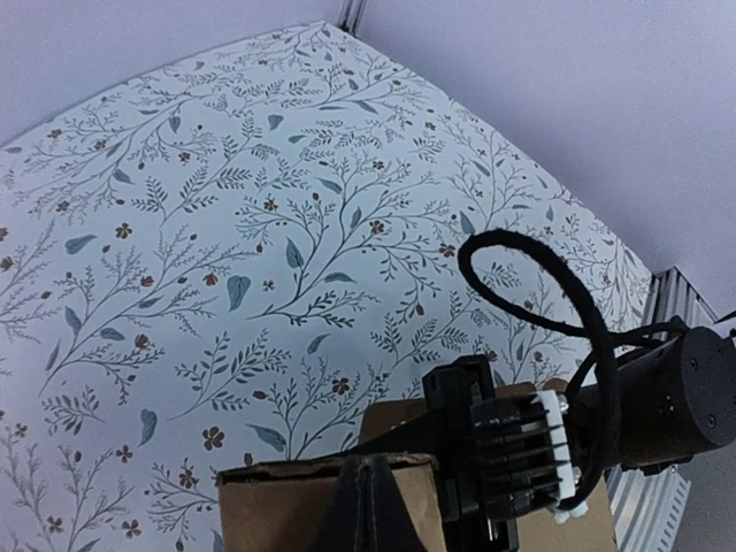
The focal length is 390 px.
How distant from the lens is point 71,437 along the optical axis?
0.703 ft

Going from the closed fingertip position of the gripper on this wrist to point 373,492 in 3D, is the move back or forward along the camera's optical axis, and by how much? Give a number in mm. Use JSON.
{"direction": "back", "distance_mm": 19}

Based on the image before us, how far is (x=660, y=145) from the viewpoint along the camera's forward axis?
440 mm

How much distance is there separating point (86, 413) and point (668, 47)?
29.25 inches

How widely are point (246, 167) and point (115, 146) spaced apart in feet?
0.51

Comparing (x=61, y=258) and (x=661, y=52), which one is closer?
(x=61, y=258)

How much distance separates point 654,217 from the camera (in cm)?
50.4

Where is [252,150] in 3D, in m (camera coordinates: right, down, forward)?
(-0.121, -0.130, 0.400)

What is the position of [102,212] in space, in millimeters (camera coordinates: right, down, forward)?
(-249, -55, 314)

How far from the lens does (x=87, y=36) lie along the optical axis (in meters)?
0.32

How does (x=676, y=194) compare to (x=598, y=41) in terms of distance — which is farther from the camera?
(x=676, y=194)

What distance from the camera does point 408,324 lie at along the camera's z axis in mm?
339

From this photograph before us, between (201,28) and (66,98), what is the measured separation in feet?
0.69

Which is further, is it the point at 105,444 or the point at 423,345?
the point at 423,345

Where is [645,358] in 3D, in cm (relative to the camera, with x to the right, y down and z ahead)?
(13.0, 4.1, 14.7)

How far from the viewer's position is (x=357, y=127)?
46.3cm

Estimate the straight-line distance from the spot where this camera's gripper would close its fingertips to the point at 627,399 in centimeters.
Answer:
13.2

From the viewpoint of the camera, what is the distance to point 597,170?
0.53 m

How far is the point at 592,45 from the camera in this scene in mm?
429

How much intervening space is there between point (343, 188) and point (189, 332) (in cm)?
21.4

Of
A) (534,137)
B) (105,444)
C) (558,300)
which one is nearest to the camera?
(105,444)

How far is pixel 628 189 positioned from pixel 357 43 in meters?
0.51

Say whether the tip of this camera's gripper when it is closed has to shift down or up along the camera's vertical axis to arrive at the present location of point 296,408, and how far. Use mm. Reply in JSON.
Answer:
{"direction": "down", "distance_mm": 50}

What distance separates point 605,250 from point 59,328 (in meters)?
0.63

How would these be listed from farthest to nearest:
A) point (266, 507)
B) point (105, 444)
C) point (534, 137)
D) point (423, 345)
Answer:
point (534, 137) > point (423, 345) > point (105, 444) > point (266, 507)

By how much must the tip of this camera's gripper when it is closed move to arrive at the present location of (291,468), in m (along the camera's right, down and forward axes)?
(-0.020, 0.000, 0.002)

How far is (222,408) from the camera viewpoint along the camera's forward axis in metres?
0.26
